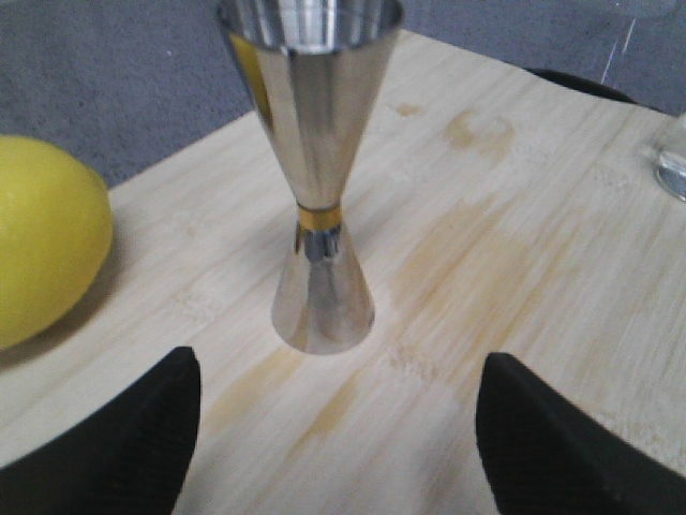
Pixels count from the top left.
- How deep is the jigger seen at (311, 162) relative to the fingertips, in the gripper's pointing direction?
- 4.6 centimetres ahead.
- Gripper pointing at the jigger seen at (311, 162) with under 2 centimetres of offset from its axis? (Y/N)
- N
